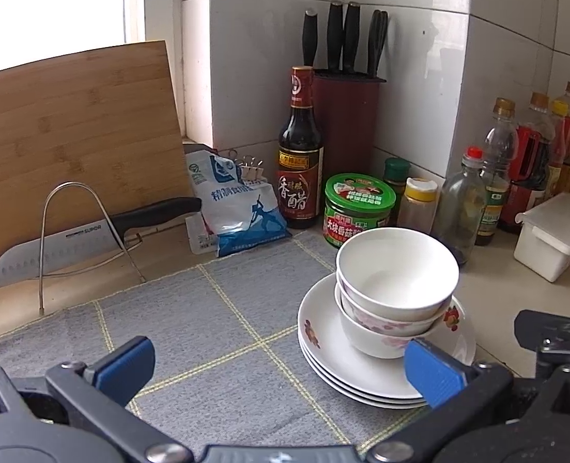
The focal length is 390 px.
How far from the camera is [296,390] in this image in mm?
342

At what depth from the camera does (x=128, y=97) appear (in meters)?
0.453

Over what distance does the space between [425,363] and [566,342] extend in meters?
0.062

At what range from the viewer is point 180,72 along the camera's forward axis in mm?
598

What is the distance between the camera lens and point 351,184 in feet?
1.838

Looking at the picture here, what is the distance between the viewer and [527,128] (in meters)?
0.543

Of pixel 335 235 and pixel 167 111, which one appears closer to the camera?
pixel 167 111

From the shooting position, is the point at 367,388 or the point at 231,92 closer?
the point at 367,388

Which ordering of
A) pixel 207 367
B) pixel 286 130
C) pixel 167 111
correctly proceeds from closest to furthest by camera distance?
pixel 207 367 → pixel 167 111 → pixel 286 130

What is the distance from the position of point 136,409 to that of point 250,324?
158 millimetres

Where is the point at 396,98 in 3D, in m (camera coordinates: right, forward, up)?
(0.178, 0.579, 0.215)

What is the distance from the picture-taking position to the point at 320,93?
546 mm

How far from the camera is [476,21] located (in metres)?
0.434

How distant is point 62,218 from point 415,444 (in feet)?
1.527

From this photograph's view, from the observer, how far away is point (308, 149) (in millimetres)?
546

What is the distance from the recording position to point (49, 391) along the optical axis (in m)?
0.077

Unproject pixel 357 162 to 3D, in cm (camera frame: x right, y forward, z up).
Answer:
(11.8, 61.9, 11.3)

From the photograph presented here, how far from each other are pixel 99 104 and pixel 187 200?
176 mm

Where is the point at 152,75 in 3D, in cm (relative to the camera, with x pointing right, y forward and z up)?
(-17.6, 46.7, 21.1)

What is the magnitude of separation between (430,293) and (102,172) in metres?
0.404

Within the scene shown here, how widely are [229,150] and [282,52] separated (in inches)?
7.23

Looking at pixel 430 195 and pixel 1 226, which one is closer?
pixel 1 226

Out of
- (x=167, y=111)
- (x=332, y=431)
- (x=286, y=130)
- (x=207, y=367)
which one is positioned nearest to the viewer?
(x=332, y=431)
